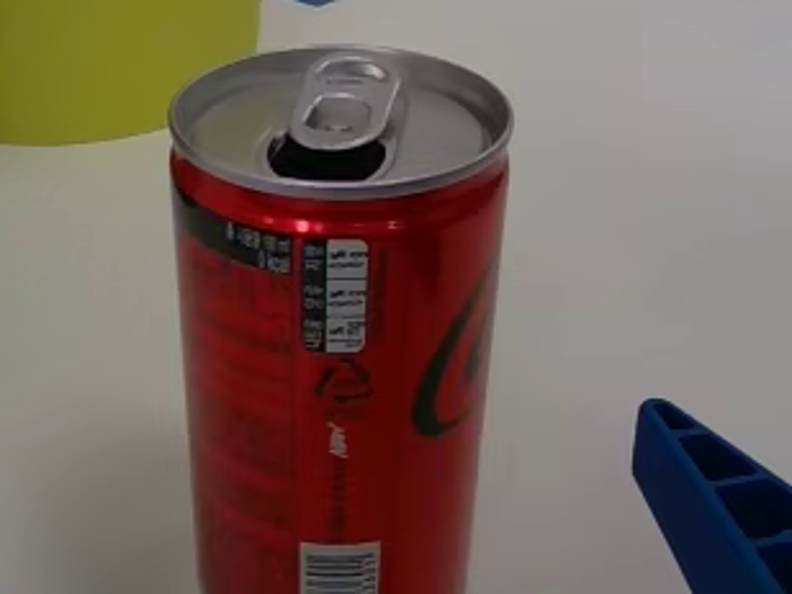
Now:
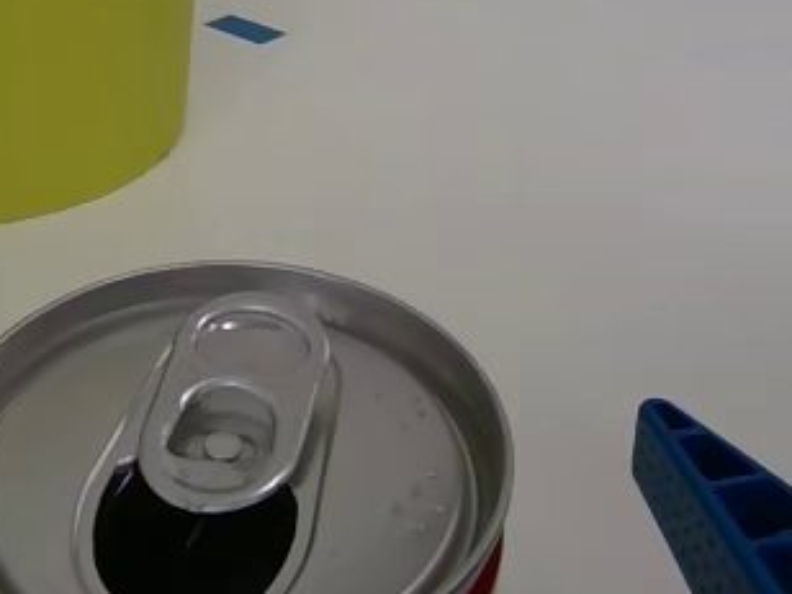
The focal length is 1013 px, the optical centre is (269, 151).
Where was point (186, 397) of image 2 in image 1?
[316, 101]
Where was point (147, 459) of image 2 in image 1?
[294, 128]
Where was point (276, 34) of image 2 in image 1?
out of view
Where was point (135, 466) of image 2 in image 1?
[286, 135]
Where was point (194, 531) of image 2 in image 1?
[325, 160]
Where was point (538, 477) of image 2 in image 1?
[555, 302]
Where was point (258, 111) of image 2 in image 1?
hidden
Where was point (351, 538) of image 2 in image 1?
[418, 153]
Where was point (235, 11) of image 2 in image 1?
out of view
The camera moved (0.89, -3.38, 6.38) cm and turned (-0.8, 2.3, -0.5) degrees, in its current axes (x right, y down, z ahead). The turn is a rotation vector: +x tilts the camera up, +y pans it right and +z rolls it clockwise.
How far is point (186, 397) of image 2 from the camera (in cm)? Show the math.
Match in image 1: (316, 101)
Lens distortion: small
Without the rotation = (316, 101) rotated by (0.8, -2.3, 0.5) degrees = (276, 87)
Disparity in y = 87 - 397 = -310 px
Pixels from centre = 87 - 151 = -64 px
Depth = (focal length * move down - pixels from centre * move ahead) / disparity = (1013 * (-3.38) - (-64) * 6.38) / (-310) = (-3423.94 - (-408.32)) / (-310) = -3015.62 / (-310) = 9.7 cm
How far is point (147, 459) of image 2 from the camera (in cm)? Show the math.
Match in image 1: (294, 128)
Lens distortion: small
Without the rotation = (294, 128) rotated by (0.8, -2.3, 0.5) degrees = (254, 114)
Disparity in y = 114 - 459 = -345 px
Pixels from centre = 114 - 151 = -37 px
Depth = (focal length * move down - pixels from centre * move ahead) / disparity = (1013 * (-3.38) - (-37) * 6.38) / (-345) = (-3423.94 - (-236.06)) / (-345) = -3187.88 / (-345) = 9.2 cm
